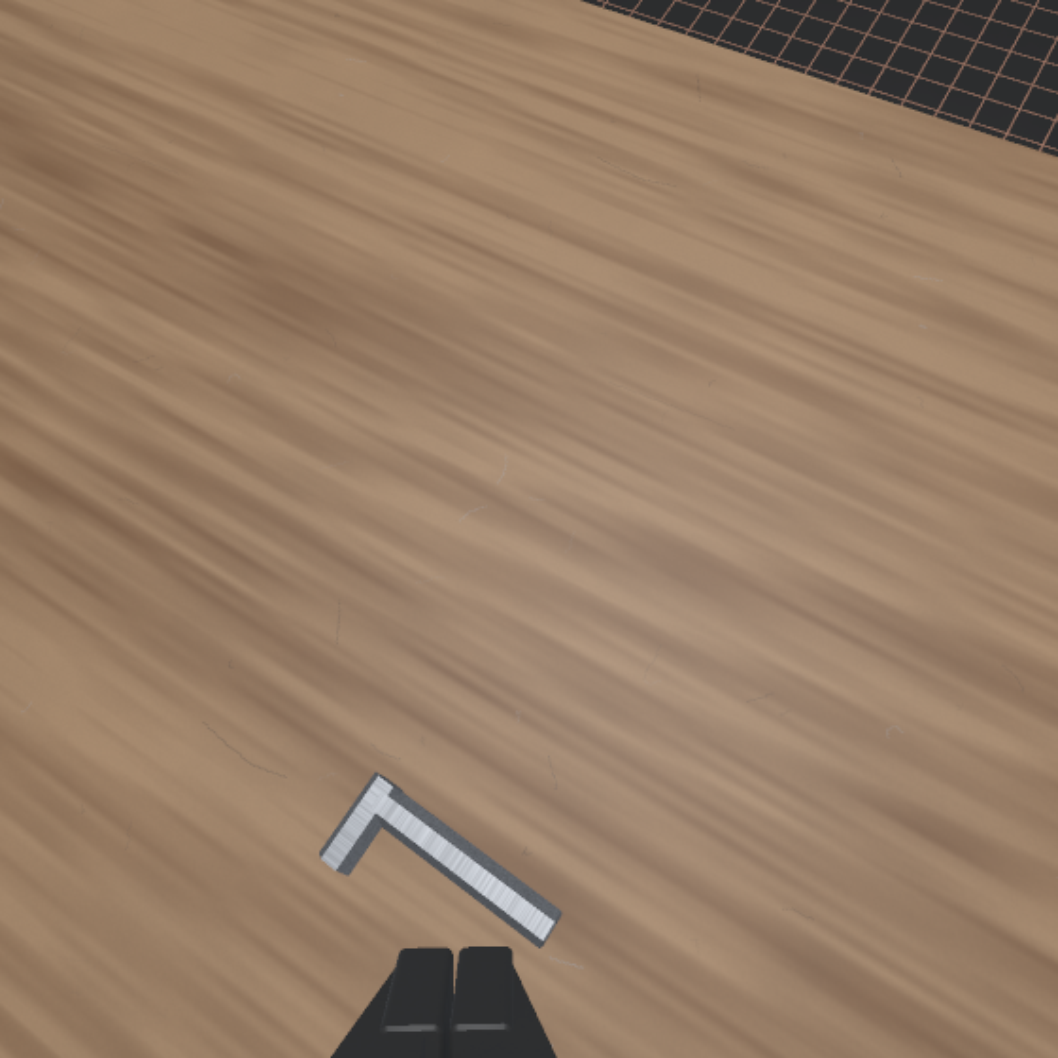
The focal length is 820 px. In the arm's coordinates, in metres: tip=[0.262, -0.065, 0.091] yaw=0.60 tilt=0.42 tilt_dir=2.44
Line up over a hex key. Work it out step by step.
Hex key: at (441, 854)
Where the gripper would land: (484, 964)
Error right in the picture ≈ -0.008 m
Error up in the picture ≈ 0.020 m
Picture right, in the arm's axes = (cos(yaw), sin(yaw)) = (cos(0.60), sin(0.60)) = (0.825, 0.565)
Picture up, in the arm's axes = (-sin(yaw), cos(yaw)) = (-0.565, 0.825)
Move = error right × picture right + error up × picture up = -0.008 × (0.825, 0.565) + 0.020 × (-0.565, 0.825) = (-0.018, 0.012) m
New position = tip + move = (0.262, -0.065) + (-0.018, 0.012) = (0.244, -0.053) m
Distance to move = √((-0.018)² + 0.012²) = 0.022 m
Lined up already (within 0.02 m)? 0.022 ≥ 0.02, so no
